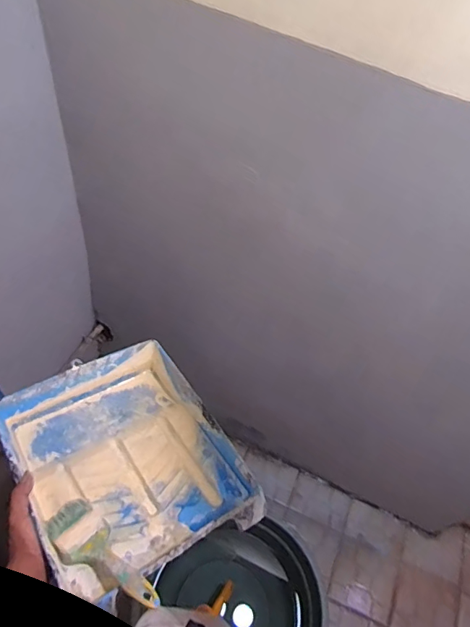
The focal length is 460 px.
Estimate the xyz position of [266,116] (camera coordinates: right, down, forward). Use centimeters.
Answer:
(7.7, -48.4, 112.3)

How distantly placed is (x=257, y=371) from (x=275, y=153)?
2.181 ft

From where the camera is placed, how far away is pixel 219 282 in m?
1.348

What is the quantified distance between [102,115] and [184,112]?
19.5 cm

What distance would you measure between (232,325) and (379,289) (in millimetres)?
444

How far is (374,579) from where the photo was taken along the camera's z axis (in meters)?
1.524

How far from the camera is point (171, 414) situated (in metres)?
0.801

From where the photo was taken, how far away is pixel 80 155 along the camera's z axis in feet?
3.492

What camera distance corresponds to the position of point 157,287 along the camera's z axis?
1.365 meters

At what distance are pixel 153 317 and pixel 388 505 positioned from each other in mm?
1037

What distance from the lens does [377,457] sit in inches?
63.11

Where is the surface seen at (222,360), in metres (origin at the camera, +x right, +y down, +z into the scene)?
(-0.040, 0.149, 1.439)

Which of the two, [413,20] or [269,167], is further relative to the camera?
[269,167]

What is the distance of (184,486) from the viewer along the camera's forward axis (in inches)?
27.84

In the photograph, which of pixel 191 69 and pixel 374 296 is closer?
pixel 191 69

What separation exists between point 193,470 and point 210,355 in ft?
2.378

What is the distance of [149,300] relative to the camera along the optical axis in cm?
139.5

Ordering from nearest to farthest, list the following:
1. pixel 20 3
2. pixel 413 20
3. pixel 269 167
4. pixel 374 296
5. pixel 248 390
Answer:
1. pixel 413 20
2. pixel 20 3
3. pixel 269 167
4. pixel 374 296
5. pixel 248 390

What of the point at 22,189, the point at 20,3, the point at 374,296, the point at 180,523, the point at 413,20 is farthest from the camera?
the point at 374,296

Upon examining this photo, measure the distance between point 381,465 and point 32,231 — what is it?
1331mm

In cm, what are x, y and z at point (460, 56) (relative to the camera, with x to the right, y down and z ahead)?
(29.1, -33.2, 59.0)

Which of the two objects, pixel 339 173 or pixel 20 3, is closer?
pixel 20 3

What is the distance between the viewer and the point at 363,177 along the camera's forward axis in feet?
3.893
